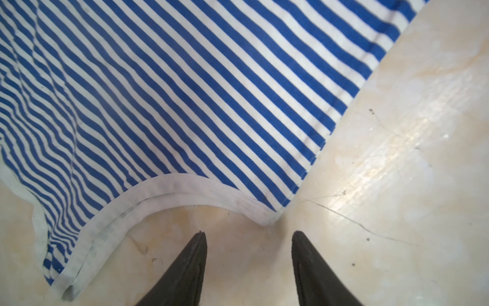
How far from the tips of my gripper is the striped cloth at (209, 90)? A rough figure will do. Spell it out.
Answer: nine centimetres
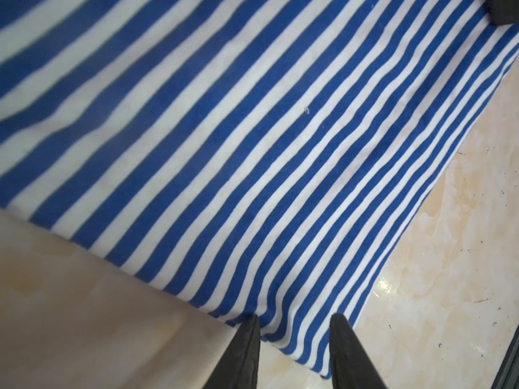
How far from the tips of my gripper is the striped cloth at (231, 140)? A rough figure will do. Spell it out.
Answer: seven centimetres
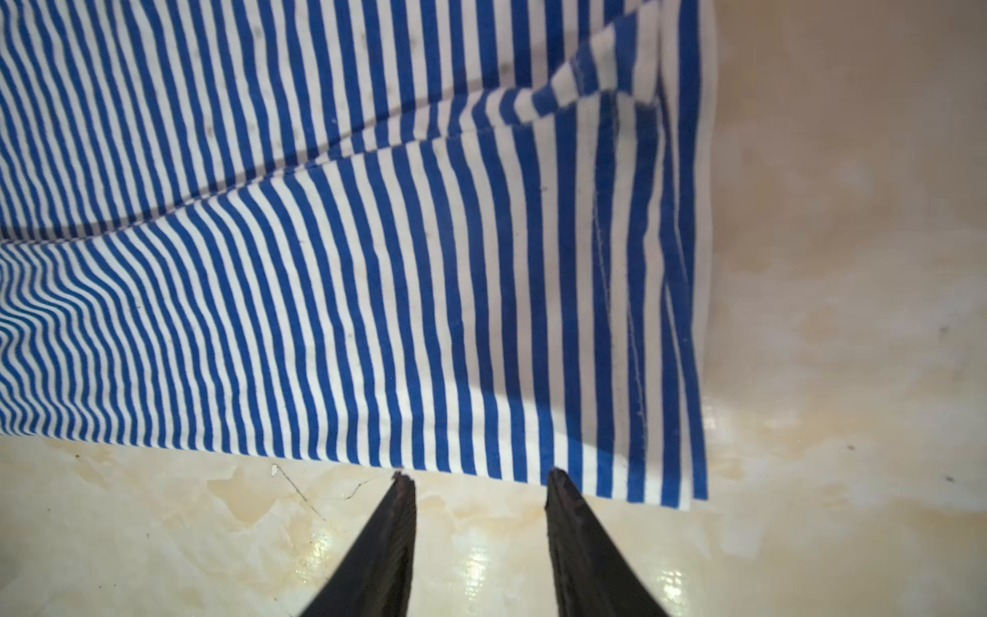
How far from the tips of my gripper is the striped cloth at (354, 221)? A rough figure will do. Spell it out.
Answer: nine centimetres
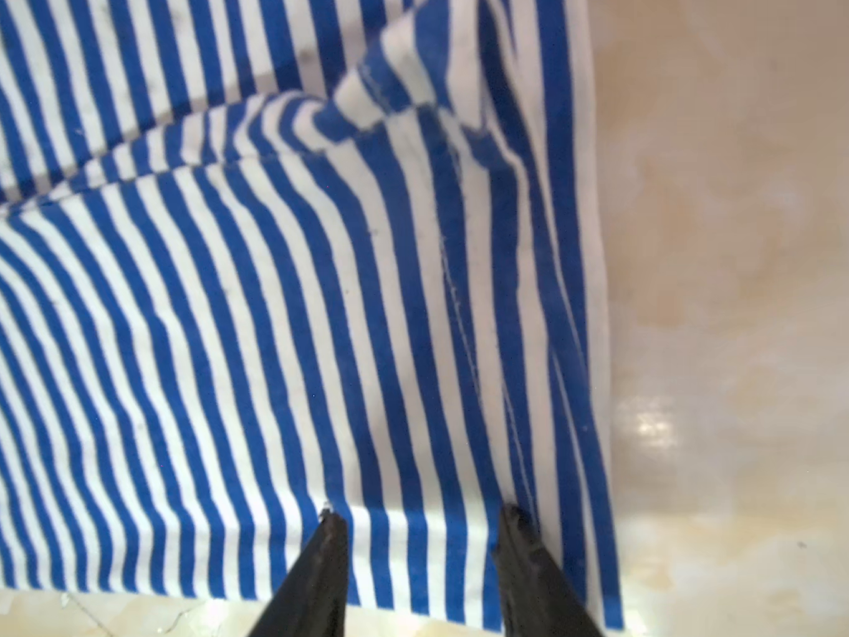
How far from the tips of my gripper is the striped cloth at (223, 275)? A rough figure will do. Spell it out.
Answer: seven centimetres
